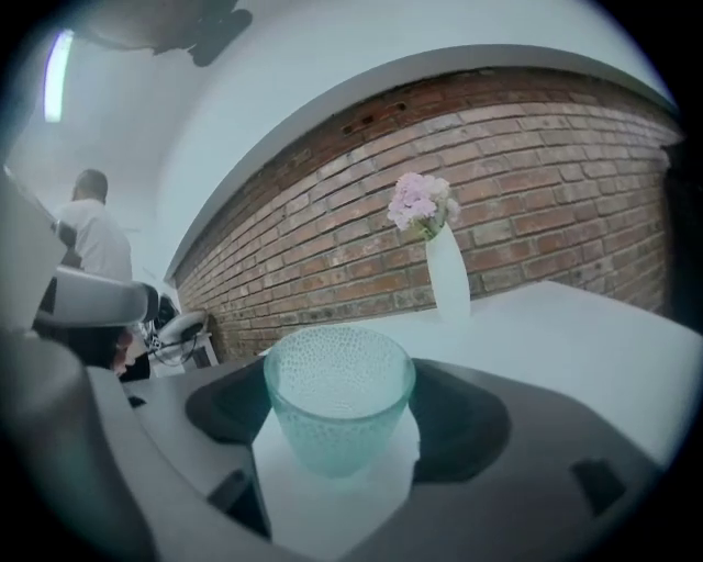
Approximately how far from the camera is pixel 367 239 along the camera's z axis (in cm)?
47.6

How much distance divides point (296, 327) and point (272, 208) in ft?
1.638

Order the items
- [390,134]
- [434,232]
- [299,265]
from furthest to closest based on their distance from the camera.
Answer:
[299,265], [390,134], [434,232]

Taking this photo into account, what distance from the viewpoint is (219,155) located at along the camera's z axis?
0.537 metres

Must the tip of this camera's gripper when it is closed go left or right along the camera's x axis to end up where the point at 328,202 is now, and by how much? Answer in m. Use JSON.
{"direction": "left", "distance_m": 0.048}

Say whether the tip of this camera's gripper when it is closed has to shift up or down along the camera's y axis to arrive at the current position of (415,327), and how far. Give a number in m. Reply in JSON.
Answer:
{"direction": "down", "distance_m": 0.054}

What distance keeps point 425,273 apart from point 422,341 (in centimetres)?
20.4

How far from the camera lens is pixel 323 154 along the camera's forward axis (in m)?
0.494

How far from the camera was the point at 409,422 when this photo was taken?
132 millimetres

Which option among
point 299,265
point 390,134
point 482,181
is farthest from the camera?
point 299,265

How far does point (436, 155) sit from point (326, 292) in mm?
536

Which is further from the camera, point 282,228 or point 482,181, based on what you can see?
point 282,228

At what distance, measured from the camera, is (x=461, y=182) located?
0.346 m

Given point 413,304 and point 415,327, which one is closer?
point 415,327

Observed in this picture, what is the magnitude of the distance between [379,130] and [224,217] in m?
0.884

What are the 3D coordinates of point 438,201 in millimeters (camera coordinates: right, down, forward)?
(165, -139, 256)

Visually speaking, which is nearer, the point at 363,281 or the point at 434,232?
the point at 434,232

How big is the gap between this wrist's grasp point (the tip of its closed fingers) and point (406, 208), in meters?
0.289

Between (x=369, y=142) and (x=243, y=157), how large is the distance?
45.5cm

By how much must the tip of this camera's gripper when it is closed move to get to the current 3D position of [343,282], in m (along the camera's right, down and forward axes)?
(-0.001, -0.044, 0.420)

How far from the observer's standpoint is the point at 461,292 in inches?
11.14

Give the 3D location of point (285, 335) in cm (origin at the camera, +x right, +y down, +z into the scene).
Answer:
(-26.4, 24.2, 68.0)

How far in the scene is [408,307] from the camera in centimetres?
45.1

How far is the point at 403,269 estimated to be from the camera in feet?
1.457

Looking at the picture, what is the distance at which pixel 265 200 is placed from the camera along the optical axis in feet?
2.073

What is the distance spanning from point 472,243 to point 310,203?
51.4 cm

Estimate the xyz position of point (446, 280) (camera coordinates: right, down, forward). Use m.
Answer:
(0.198, 0.001, 0.296)
